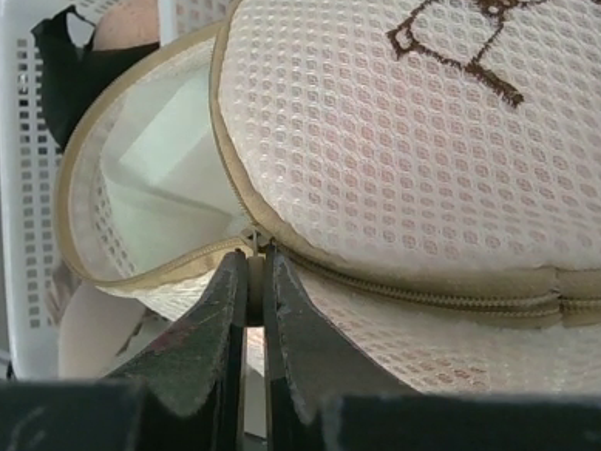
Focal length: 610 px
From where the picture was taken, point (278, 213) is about 15 centimetres away.
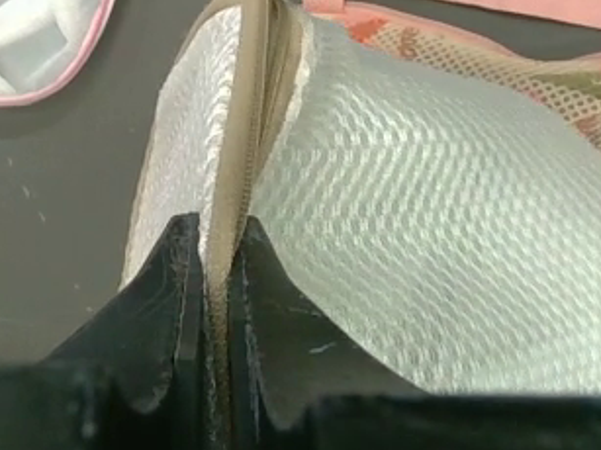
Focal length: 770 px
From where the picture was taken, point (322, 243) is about 17 centimetres away.
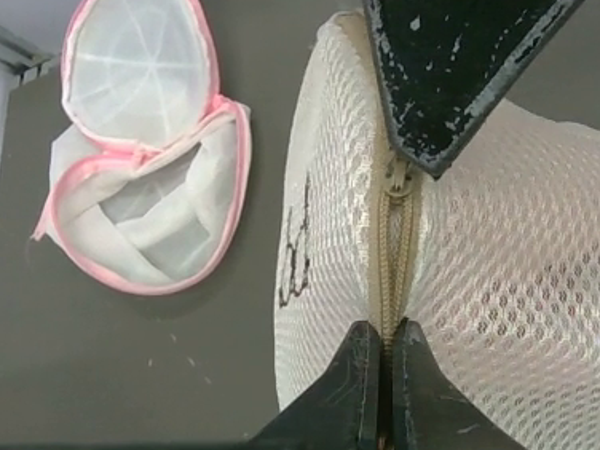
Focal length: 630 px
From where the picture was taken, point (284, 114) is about 49 centimetres away.
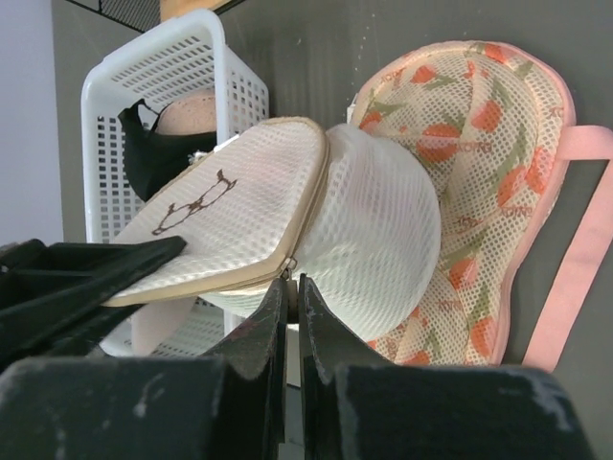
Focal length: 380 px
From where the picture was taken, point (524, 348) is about 28 centimetres away.
